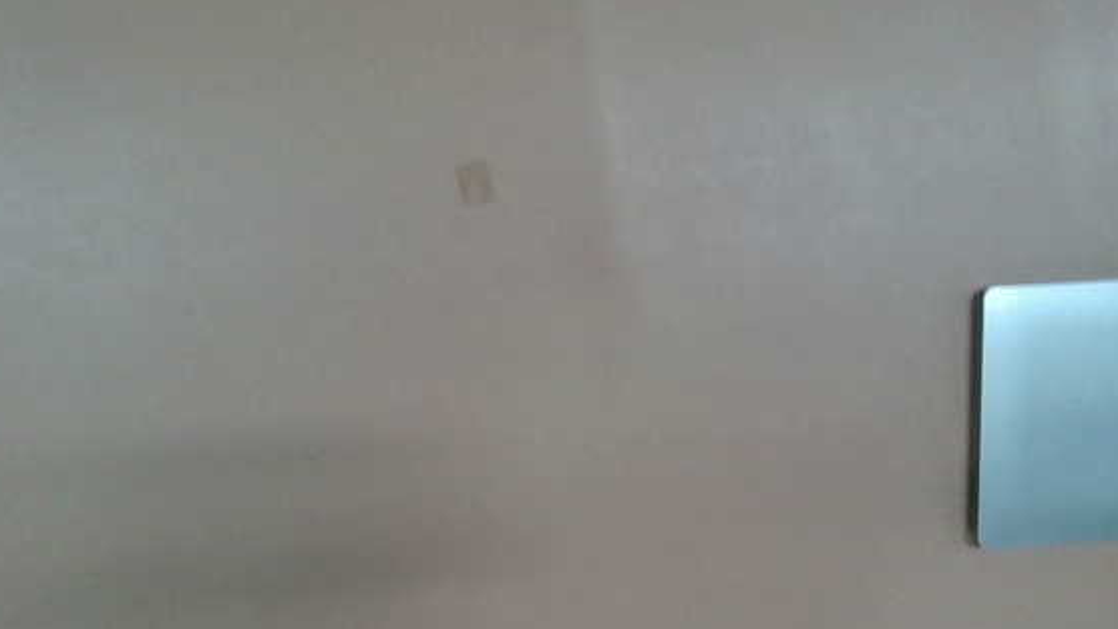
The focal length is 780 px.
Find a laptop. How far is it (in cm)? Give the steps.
Location: (1098, 435)
Edge pixels: (1099, 282), (1099, 539)
Apparent size = 539 - 282 = 257 px
Real size ≈ 20.9 cm
Depth = focal length × real size / apparent size = 780 × 20.9 / 257 = 63.4 cm
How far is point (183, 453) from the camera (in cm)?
59.3
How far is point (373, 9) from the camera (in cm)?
54.6
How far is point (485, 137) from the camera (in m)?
0.564
